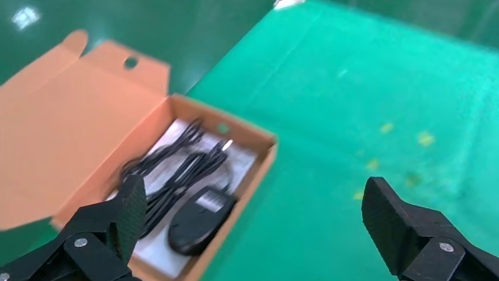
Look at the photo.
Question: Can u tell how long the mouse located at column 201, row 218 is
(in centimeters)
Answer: 8.6 cm

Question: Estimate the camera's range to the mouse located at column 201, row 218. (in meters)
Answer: 0.395 m

